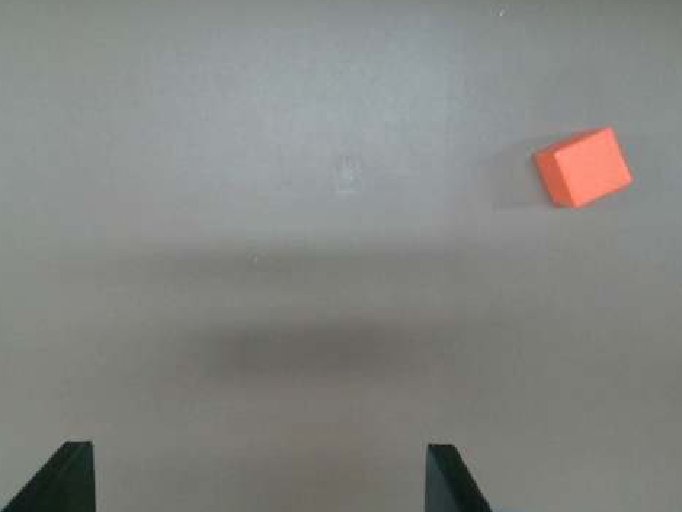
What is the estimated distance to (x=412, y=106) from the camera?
0.507m

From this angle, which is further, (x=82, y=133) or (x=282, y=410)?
(x=282, y=410)

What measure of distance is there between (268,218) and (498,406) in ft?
0.921

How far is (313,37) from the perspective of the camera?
49.5 centimetres

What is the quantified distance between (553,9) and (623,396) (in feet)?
1.180

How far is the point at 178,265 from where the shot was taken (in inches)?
20.54

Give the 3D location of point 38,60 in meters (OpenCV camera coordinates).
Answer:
(-0.277, -0.179, 0.490)

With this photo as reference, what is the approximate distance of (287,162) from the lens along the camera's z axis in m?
0.511

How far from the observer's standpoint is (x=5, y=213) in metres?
0.509

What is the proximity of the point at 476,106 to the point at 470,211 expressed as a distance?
0.306 feet

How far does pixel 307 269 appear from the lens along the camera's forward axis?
0.526m

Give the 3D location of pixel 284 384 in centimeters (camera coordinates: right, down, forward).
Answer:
(-5.5, 12.3, 54.1)

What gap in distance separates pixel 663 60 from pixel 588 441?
354 mm

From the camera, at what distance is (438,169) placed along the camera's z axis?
0.516 meters

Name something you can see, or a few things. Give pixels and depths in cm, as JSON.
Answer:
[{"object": "small matte orange cube", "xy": [585, 169], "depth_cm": 47.1}]

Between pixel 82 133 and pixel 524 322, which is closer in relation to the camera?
pixel 82 133

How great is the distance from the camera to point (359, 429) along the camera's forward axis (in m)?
0.549
